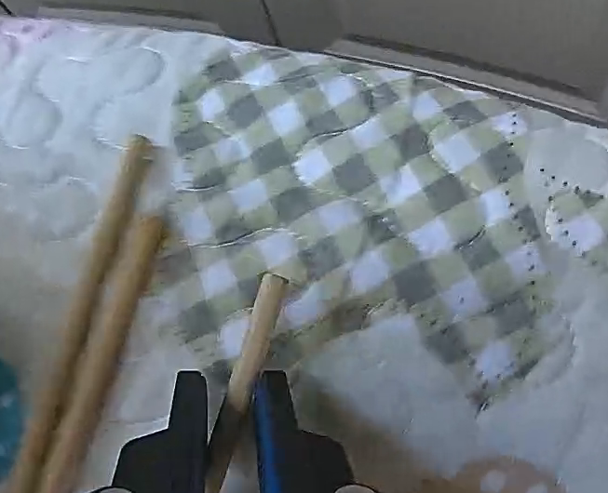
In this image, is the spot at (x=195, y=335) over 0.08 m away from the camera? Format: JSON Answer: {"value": true}
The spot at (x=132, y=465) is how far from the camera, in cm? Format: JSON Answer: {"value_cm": 8.9}
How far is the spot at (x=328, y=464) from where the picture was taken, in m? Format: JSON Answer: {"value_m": 0.093}
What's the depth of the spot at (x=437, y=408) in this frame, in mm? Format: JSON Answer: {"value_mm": 116}
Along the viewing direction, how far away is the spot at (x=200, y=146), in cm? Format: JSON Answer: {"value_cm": 15.0}
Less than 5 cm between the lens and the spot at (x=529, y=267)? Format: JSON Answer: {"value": false}
